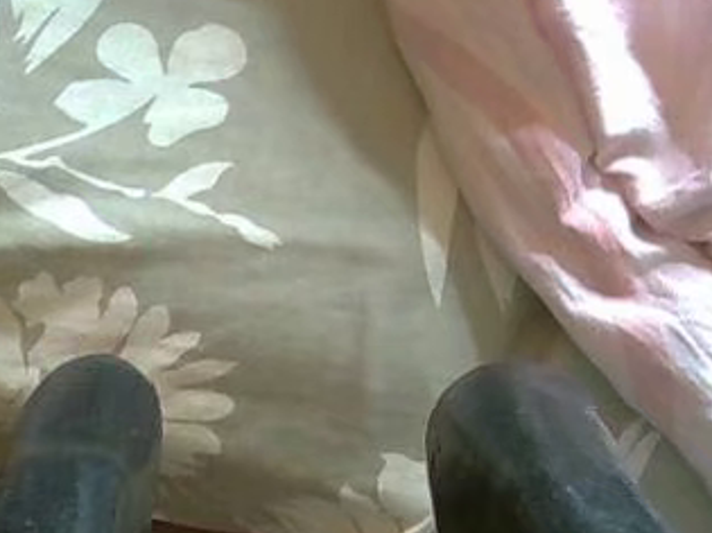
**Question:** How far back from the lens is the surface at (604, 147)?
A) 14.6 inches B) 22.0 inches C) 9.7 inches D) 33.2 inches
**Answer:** C

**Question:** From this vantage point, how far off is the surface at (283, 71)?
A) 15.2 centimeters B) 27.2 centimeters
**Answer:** B

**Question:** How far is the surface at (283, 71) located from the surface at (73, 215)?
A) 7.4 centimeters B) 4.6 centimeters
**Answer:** A

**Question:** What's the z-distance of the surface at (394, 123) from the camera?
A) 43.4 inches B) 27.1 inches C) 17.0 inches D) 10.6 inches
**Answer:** D

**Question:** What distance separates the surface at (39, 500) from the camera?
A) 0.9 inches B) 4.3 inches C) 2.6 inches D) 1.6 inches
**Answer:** C

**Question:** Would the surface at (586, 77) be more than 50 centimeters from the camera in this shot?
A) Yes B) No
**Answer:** B

